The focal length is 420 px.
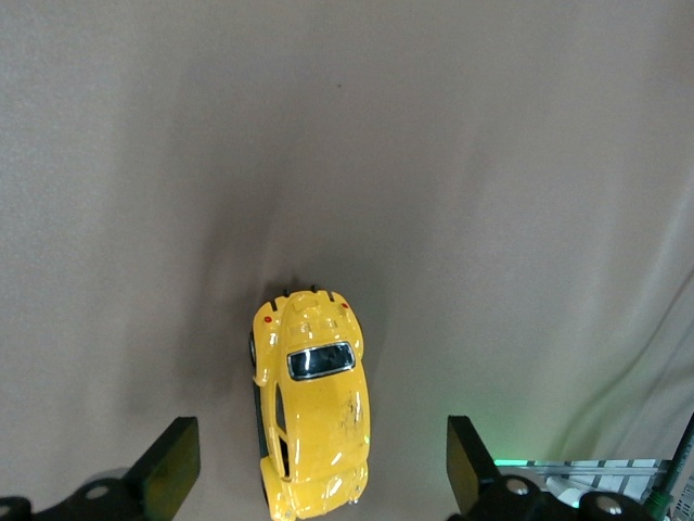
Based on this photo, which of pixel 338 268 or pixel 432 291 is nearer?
pixel 338 268

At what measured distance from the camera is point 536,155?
0.220 m

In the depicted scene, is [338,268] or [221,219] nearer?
[221,219]

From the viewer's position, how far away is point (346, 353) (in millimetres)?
166

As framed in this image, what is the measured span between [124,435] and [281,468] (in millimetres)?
64

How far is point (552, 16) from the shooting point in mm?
204

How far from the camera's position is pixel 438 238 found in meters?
0.206

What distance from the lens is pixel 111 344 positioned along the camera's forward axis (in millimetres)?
157

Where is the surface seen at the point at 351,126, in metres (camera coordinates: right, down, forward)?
(0.001, -0.058, 0.175)

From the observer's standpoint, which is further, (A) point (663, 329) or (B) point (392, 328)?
(A) point (663, 329)

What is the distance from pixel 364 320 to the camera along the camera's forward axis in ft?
0.659

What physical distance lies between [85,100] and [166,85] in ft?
0.085

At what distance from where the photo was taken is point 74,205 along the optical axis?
0.466 feet

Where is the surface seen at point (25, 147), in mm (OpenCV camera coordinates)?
(-104, -38, 133)

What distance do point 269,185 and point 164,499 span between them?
4.44 inches

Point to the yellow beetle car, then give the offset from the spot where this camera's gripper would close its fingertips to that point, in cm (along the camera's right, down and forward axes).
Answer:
(313, 418), offset (-0.3, -0.5, -0.7)

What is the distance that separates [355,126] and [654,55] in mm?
193

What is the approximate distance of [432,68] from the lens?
0.184m
